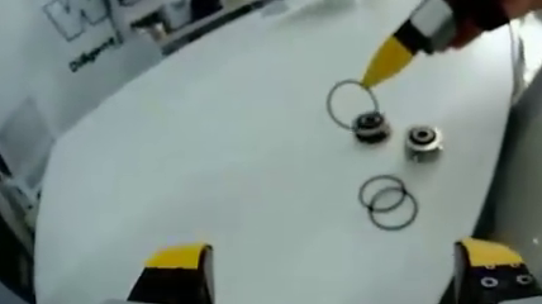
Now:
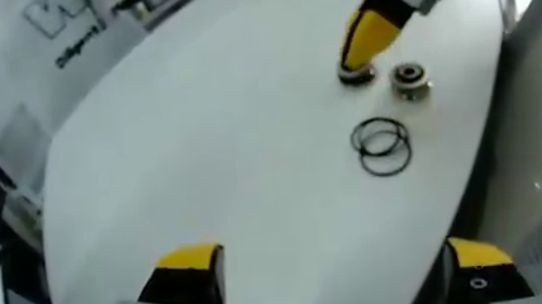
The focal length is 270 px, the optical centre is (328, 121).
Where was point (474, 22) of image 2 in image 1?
[485, 84]
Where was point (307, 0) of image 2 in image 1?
[325, 49]
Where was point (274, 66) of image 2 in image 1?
[289, 112]
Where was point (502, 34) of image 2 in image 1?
[510, 97]
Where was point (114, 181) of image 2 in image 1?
[117, 199]
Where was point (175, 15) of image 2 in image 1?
[194, 43]
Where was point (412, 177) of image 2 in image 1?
[416, 233]
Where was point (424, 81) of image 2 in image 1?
[436, 145]
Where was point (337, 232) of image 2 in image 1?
[341, 279]
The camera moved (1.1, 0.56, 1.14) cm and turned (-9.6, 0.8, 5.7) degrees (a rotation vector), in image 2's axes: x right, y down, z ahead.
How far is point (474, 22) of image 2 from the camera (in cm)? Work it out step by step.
Same point in image 1: (485, 84)
Lens distortion: too large to triangulate
Depth by eye ≈ 32.2 cm
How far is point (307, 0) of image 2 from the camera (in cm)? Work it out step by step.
Same point in image 1: (325, 49)
Lens distortion: too large to triangulate
Depth by eye ≈ 52.6 cm
